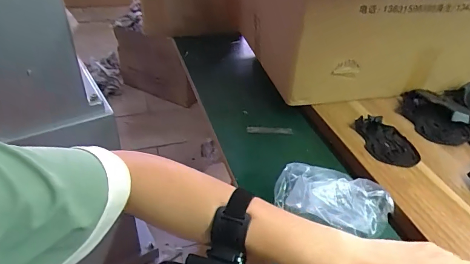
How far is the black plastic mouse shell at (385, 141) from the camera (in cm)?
57.3
